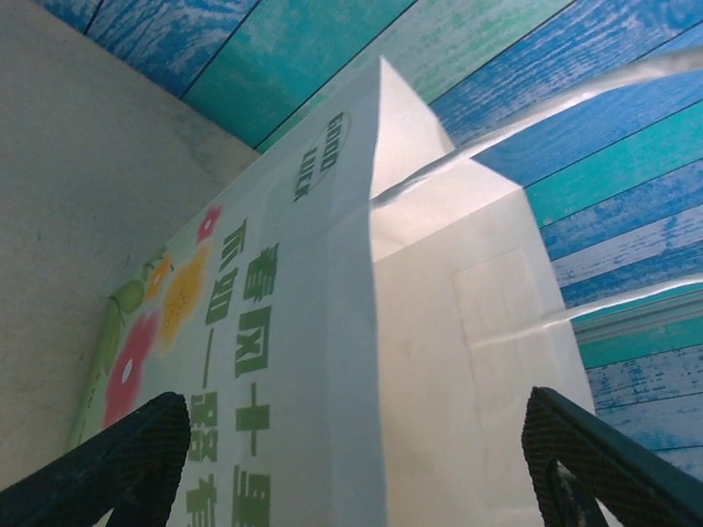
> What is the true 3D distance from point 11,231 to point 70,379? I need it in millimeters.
106 mm
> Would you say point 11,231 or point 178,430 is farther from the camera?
point 11,231
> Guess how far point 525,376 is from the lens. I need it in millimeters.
199 mm
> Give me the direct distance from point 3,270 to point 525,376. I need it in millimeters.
314 mm
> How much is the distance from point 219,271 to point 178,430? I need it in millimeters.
88 mm
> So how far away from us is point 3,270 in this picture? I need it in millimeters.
269 mm
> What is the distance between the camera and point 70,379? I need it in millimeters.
275 mm
